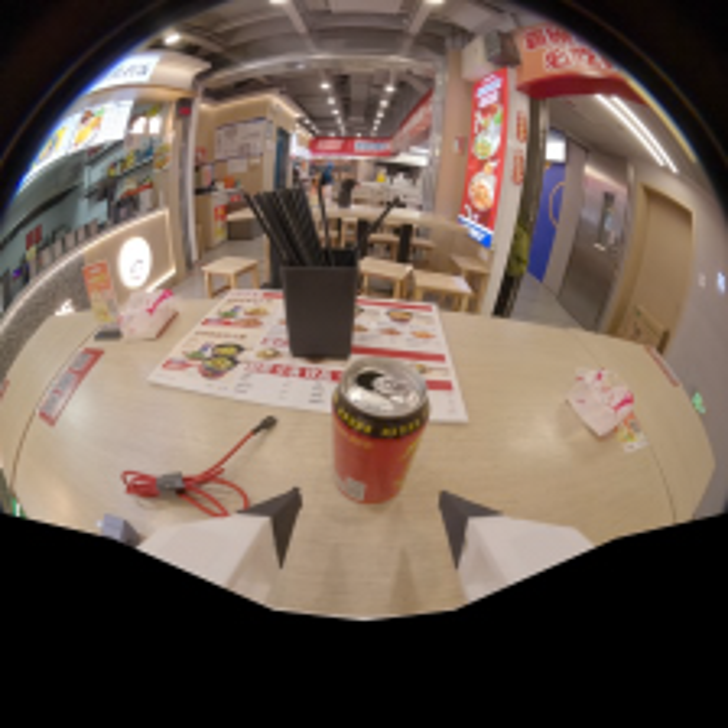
[request] Tell me the distance between the camera and the black holder at (320,310). A rough figure will do. Say it as you would aloud.
[reply] three hundred twenty-seven millimetres
[request] What's the depth to the small white packet at (599,401)? A rough figure will do. Say it as you would aloud.
[reply] two hundred eighty-nine millimetres
[request] How much larger is the depth of the tissue pack at (151,313) than that of the can at (378,430)? A rough figure will do. Say it as you would aloud.
[reply] two hundred five millimetres
[request] Of the worktop at (521,463) and the paper menu at (245,362), which one is farther from the camera?
[reply] the paper menu
[request] which is deeper the spot at pixel (307,511) or the spot at pixel (446,177)
[reply] the spot at pixel (446,177)
[request] Camera distance of the spot at pixel (183,225)? A rough figure will do. Say it as you would aloud.
[reply] two thousand five hundred fourteen millimetres
[request] What's the camera's distance to the spot at pixel (417,255)? A rough figure will do. Say it as you would aloud.
[reply] two thousand five hundred sixty-three millimetres
[request] Find the distance between the spot at pixel (352,183) and the camera. A rough figure will do. Say it as you would aloud.
[reply] one thousand six hundred fifty-two millimetres
